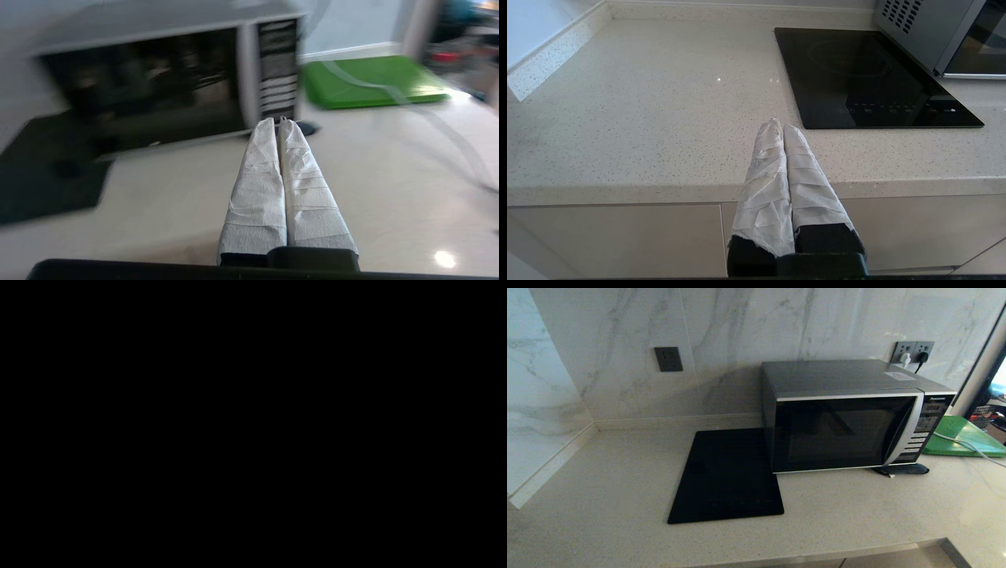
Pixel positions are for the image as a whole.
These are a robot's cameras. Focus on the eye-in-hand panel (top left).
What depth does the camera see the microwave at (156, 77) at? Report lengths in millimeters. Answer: Around 483 millimeters.
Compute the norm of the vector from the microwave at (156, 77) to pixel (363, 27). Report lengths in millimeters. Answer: Around 784 millimeters.
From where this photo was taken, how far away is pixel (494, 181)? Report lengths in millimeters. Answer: Around 492 millimeters.
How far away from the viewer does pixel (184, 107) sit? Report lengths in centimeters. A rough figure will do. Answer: Around 53 centimeters.
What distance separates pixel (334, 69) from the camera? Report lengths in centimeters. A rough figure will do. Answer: Around 85 centimeters.
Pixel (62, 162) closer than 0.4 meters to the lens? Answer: No.
